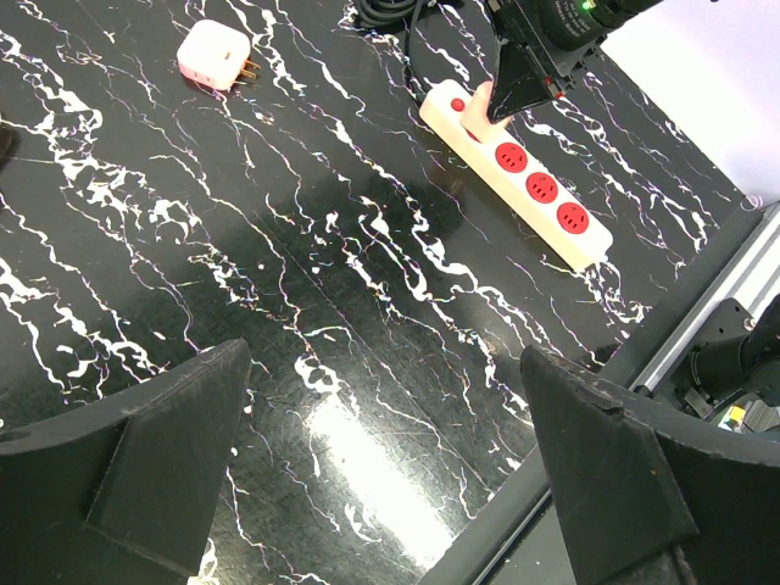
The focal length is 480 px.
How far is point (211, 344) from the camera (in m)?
0.397
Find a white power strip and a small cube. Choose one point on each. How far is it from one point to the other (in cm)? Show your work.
White power strip: pixel (516, 176), depth ≈ 49.1 cm
Small cube: pixel (212, 55), depth ≈ 46.2 cm
Difference in the image plane ≈ 32.4 cm
Depth difference = 49.1 - 46.2 = 2.9 cm
Straight-line distance = sqrt(difference in the image plane^2 + depth difference^2) = sqrt(32.4^2 + 2.9^2) = 32.5 cm
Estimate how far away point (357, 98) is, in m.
0.509
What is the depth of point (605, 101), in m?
0.598
